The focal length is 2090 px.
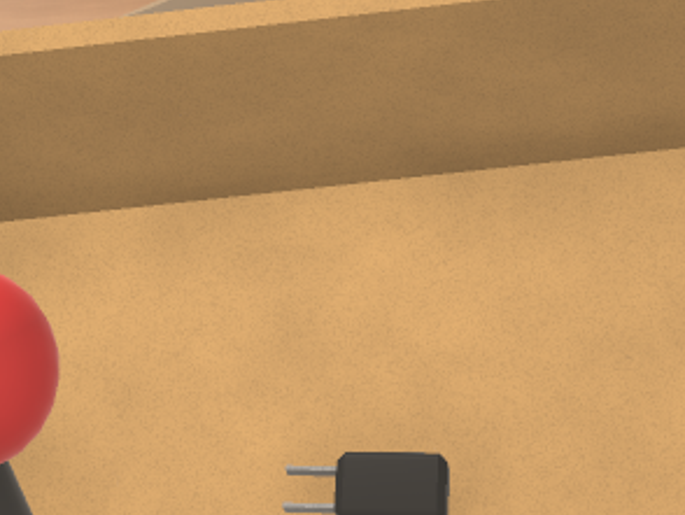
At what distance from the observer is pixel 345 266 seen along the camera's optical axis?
73.4 centimetres

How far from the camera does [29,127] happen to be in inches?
27.27

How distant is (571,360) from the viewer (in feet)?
2.330

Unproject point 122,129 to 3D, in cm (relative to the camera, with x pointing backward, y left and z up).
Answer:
(-69.8, 7.3, 4.3)

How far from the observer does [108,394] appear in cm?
72.6

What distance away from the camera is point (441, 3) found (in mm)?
637

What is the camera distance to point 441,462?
686 mm

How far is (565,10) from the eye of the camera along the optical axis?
0.644 metres

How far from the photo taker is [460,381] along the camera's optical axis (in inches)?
28.04

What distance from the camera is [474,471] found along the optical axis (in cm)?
69.9
